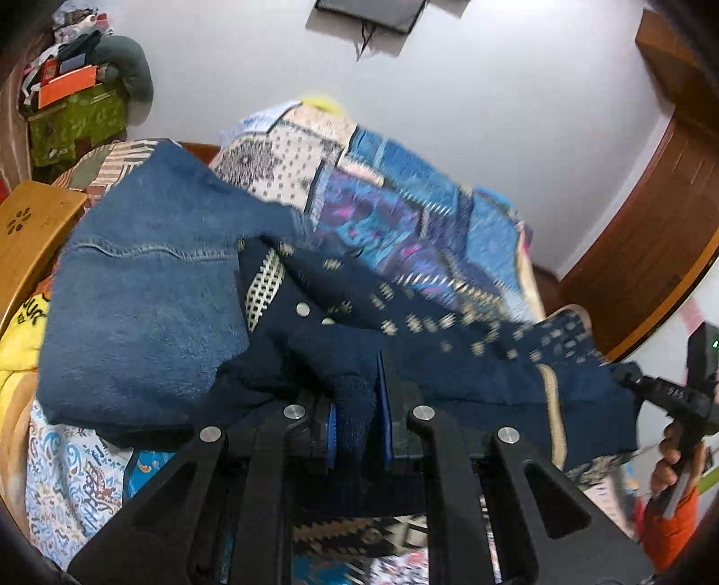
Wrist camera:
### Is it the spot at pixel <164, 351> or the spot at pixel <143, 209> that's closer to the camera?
The spot at pixel <164, 351>.

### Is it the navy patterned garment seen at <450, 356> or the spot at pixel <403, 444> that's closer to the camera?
The spot at pixel <403, 444>.

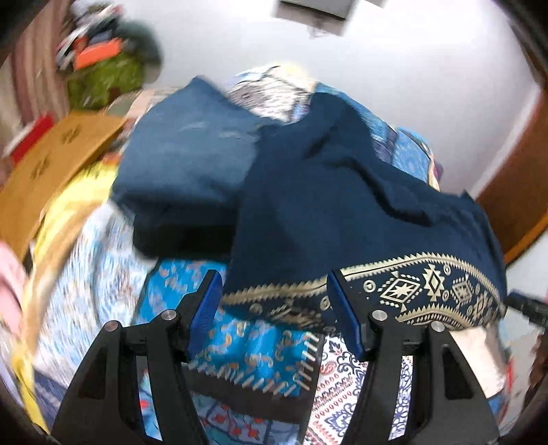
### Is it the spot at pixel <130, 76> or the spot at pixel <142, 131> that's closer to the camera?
The spot at pixel <142, 131>.

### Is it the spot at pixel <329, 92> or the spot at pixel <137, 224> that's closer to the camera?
The spot at pixel <137, 224>.

